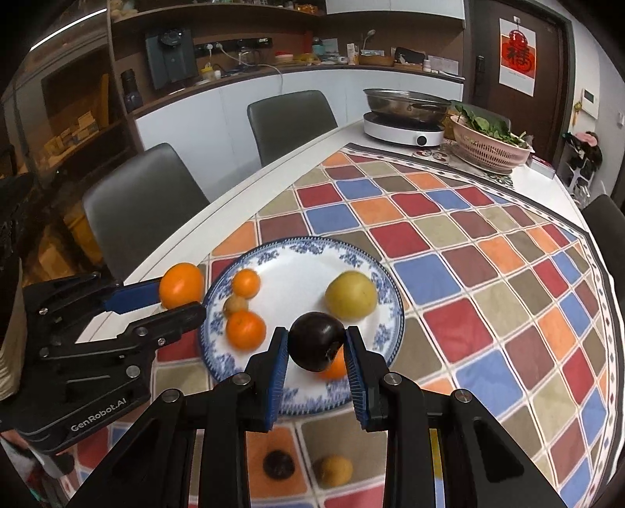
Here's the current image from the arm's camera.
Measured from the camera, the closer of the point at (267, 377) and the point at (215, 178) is the point at (267, 377).
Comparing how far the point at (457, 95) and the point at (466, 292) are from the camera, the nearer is the point at (466, 292).
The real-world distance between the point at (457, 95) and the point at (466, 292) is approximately 1678 mm.
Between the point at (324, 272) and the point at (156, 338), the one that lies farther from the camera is the point at (324, 272).
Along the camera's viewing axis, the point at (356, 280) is 220 mm out.
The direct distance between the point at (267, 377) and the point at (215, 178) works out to 1058 mm.
